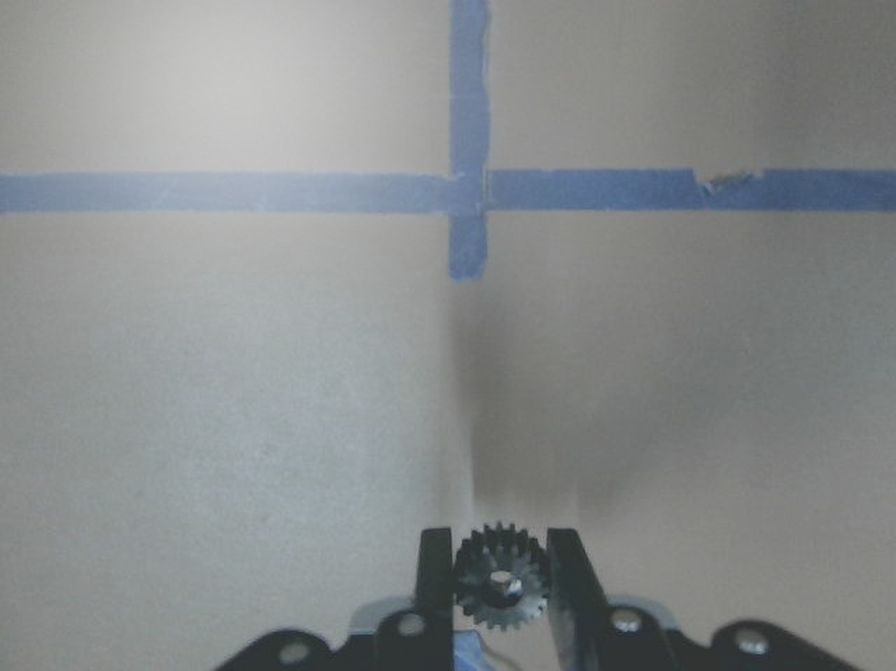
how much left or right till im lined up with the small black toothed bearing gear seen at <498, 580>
Left: 0.1 cm.
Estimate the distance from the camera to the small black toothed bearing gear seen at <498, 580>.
14.7 cm.
